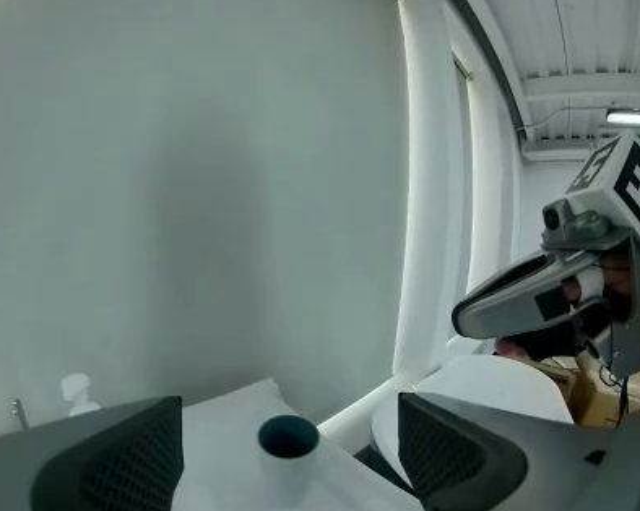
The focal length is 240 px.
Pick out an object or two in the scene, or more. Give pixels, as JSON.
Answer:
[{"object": "cup", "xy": [288, 440]}]

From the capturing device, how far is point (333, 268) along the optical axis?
76.8 centimetres

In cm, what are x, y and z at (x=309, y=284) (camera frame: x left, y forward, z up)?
(3.0, 70.7, -8.5)

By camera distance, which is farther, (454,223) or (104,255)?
(454,223)

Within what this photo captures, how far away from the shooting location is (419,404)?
0.225 feet

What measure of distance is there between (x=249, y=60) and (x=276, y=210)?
0.399m

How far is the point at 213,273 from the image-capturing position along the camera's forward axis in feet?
1.707

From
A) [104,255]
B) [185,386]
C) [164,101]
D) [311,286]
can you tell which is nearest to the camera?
[104,255]

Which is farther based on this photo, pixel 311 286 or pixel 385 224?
pixel 385 224

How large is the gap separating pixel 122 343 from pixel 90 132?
1.398 ft

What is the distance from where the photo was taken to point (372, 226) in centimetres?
88.2

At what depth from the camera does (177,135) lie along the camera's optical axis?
0.445m

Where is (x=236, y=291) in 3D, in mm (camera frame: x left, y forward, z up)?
(200, 559, -84)

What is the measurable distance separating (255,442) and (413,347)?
34.02 inches

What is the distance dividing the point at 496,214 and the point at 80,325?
7.182ft

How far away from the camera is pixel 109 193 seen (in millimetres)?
369

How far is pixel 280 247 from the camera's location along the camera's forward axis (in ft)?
2.077

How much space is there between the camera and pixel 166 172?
0.438m
